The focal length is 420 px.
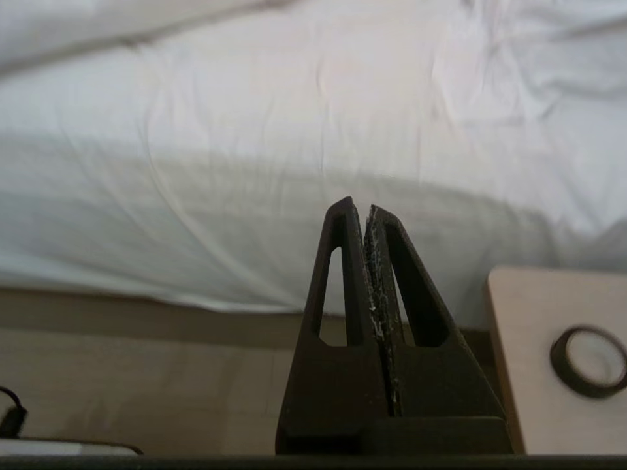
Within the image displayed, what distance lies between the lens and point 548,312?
1.184 ft

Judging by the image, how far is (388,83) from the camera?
44.4 cm

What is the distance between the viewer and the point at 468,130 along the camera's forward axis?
409mm

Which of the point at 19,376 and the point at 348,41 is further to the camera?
the point at 19,376

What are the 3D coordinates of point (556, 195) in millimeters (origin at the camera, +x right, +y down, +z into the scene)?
(233, -38, 391)

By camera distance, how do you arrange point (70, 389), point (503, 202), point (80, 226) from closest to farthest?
1. point (503, 202)
2. point (80, 226)
3. point (70, 389)

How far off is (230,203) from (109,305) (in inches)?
25.31

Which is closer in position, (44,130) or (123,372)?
(44,130)

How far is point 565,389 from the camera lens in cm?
31.5

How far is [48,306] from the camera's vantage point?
2.999 ft

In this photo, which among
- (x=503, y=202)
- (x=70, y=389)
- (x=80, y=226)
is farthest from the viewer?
(x=70, y=389)

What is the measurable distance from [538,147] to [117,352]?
84.0cm

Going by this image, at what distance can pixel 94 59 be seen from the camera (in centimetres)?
45.5

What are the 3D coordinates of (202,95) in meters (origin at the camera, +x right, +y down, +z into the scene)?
(-0.112, -0.142, 0.435)

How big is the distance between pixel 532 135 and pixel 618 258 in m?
0.155

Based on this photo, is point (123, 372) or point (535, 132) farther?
point (123, 372)

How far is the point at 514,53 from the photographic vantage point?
42.8 centimetres

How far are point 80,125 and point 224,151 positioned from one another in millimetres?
143

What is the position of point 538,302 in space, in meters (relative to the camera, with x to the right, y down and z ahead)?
(0.203, 0.061, 0.368)

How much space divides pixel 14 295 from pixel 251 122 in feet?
2.644

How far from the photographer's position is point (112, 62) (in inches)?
17.90

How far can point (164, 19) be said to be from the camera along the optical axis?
48.0 cm
